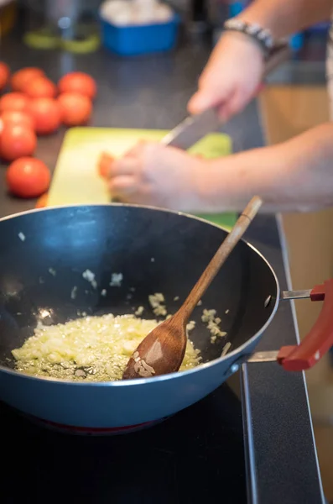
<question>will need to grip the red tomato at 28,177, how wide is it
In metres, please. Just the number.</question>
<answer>0.07</answer>
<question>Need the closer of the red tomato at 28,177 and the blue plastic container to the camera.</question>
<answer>red tomato</answer>
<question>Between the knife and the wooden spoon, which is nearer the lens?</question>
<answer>wooden spoon</answer>
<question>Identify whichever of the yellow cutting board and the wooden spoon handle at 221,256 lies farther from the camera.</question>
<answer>yellow cutting board</answer>
